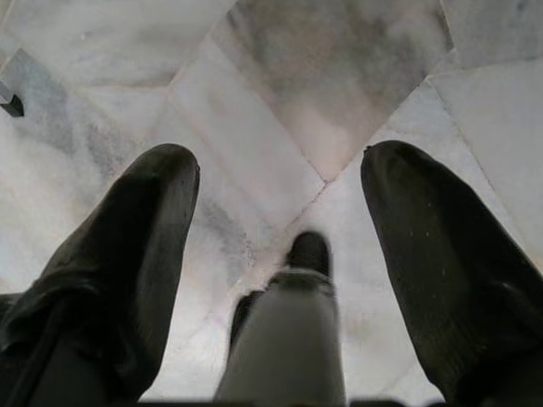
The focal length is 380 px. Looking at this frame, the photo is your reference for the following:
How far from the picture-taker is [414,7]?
1.898 ft

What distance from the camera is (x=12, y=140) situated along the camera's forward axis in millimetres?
656

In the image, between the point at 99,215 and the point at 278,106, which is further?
the point at 278,106

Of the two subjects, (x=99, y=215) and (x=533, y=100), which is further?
(x=533, y=100)

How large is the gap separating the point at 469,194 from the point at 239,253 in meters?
0.576

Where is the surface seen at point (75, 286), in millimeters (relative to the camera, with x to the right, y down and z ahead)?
(-40, 17, 77)

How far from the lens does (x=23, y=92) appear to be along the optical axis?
2.119 ft

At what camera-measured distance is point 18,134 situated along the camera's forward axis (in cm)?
65.4

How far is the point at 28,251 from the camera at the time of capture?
67.2cm

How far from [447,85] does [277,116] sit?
0.887 feet

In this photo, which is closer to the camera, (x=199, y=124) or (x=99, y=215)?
(x=99, y=215)

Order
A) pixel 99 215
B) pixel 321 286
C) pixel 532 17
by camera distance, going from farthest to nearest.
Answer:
pixel 532 17 → pixel 321 286 → pixel 99 215

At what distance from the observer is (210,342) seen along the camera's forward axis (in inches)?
25.64

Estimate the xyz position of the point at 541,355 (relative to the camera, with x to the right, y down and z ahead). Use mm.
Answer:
(50, 28, 69)

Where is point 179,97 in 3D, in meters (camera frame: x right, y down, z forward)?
(-0.152, -0.176, 0.624)

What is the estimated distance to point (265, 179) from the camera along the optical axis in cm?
62.2

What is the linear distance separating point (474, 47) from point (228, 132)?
0.405 m

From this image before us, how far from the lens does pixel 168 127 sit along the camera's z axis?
63.0 centimetres

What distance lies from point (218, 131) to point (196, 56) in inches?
5.01

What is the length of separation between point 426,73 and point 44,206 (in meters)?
0.679

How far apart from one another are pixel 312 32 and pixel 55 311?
60.7 cm

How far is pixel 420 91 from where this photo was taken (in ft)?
1.932

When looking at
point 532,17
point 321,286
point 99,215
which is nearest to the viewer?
point 99,215
